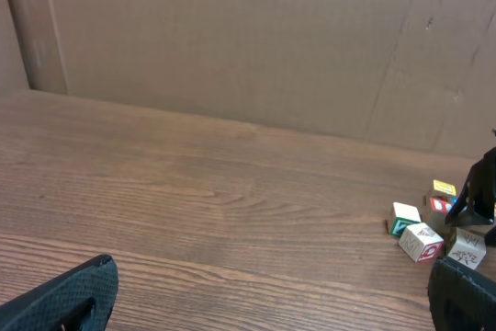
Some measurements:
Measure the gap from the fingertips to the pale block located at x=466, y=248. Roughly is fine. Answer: 13 inches.
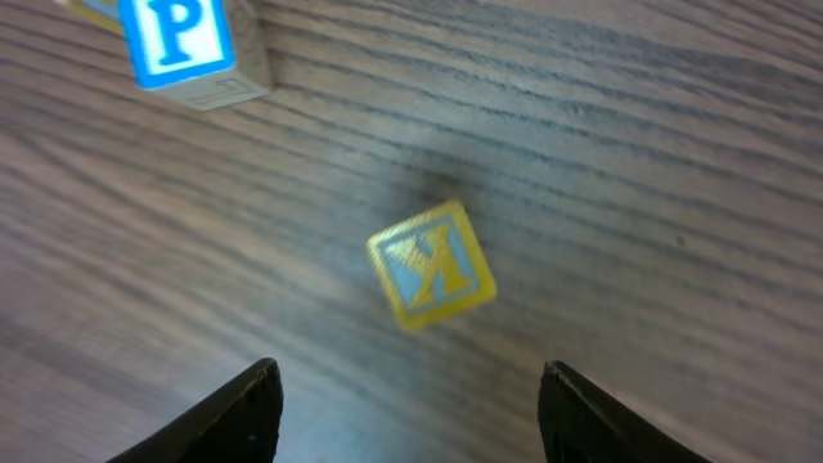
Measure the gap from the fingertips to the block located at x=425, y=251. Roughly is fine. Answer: 2 inches.
